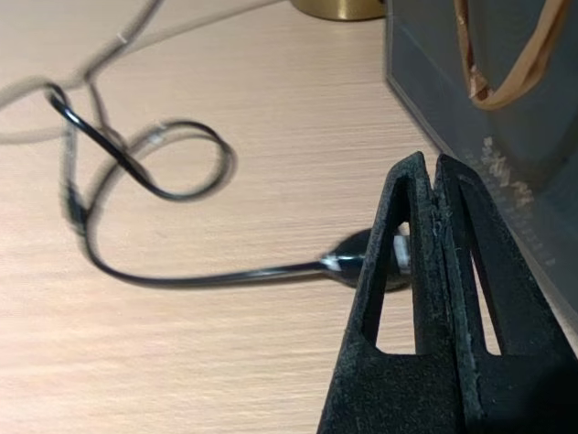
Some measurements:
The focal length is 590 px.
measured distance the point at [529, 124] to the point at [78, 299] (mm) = 226
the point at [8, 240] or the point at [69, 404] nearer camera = point at [69, 404]
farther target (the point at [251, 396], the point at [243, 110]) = point at [243, 110]
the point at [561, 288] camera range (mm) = 241
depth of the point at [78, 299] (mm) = 304
